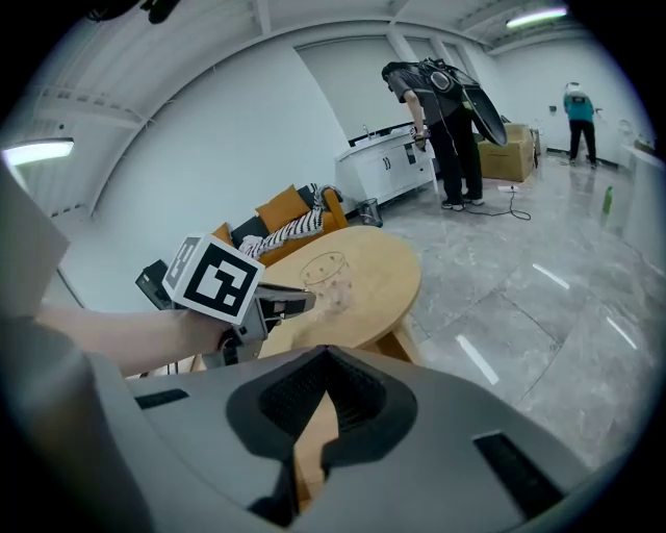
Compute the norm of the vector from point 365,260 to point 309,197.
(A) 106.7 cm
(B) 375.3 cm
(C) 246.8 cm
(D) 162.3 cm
D

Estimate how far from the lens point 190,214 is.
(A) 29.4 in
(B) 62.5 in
B

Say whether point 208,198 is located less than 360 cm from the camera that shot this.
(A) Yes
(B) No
A

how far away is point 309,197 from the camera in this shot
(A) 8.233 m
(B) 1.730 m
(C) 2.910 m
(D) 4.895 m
B

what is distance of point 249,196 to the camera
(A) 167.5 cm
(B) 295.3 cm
A

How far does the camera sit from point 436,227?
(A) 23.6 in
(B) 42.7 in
B

